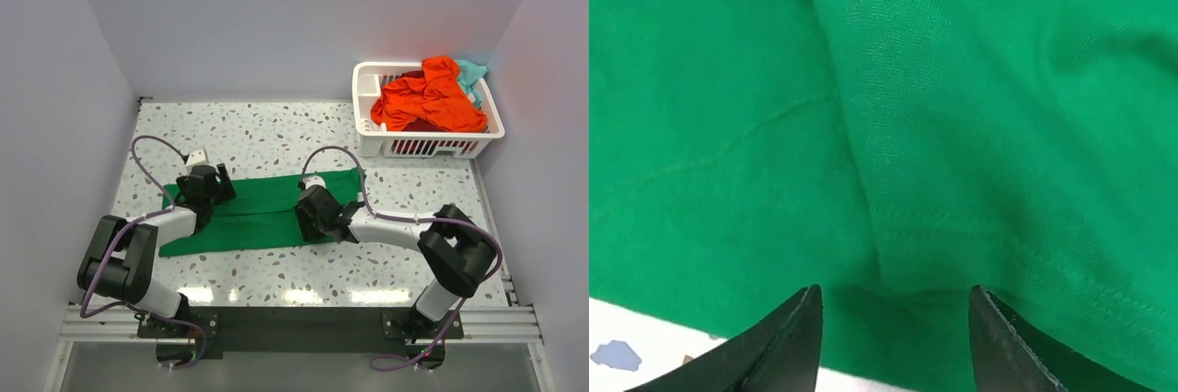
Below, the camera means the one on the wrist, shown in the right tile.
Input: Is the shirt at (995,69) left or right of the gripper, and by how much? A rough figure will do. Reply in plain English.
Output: Roughly 3 cm right.
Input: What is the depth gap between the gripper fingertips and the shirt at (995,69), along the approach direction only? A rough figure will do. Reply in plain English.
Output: 4 cm ahead.
